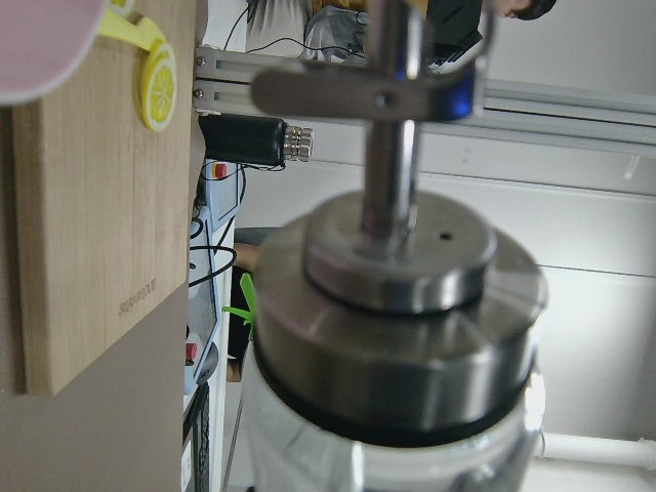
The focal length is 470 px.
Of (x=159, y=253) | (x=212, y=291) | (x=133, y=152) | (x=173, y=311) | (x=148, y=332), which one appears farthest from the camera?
(x=212, y=291)

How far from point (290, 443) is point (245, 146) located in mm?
552

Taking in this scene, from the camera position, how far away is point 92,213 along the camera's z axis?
30.7cm

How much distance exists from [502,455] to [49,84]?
0.19 meters

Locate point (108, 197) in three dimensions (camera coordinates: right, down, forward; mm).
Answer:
(-152, -32, 325)

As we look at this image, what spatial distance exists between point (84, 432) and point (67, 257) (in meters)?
0.16

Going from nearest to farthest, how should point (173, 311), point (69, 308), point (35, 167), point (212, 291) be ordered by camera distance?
point (35, 167)
point (69, 308)
point (173, 311)
point (212, 291)

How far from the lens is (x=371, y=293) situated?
15.1cm

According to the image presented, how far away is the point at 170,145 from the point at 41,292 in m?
0.20

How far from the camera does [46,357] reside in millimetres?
277

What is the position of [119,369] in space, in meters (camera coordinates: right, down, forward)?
(-0.181, 0.108, 0.409)

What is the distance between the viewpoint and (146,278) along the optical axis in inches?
15.92

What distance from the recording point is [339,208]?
19.0cm

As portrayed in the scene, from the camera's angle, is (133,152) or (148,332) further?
(148,332)

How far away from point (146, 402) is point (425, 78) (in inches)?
17.85

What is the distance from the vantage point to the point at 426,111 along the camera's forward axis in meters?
0.14

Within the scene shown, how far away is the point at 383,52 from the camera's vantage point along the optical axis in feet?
0.45

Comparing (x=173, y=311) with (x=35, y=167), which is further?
(x=173, y=311)

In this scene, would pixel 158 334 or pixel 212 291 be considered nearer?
pixel 158 334

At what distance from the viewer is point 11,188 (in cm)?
25.2

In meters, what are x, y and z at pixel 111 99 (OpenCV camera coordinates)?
(-0.144, -0.096, 0.314)

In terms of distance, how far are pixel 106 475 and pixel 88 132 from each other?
293mm

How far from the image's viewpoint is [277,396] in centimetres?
17.1
